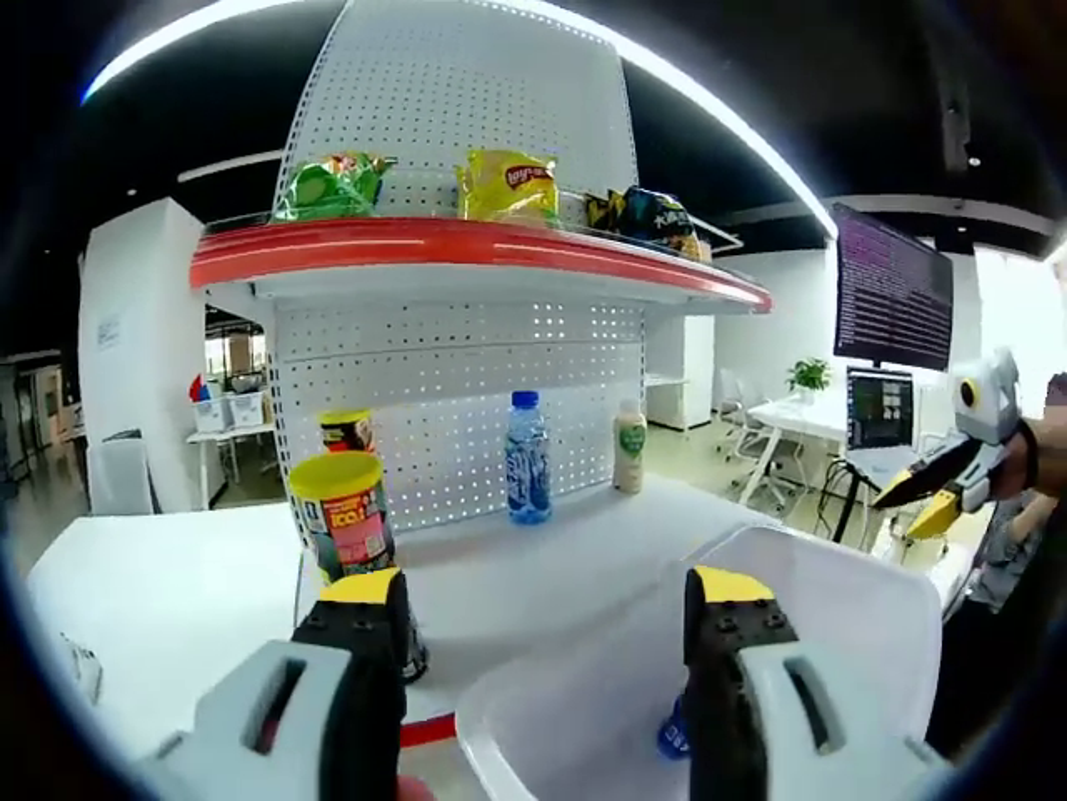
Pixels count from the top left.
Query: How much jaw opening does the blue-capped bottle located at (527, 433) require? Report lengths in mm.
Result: about 62 mm
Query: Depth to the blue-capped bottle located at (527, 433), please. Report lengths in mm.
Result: about 513 mm
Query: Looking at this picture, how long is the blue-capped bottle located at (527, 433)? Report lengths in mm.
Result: about 204 mm
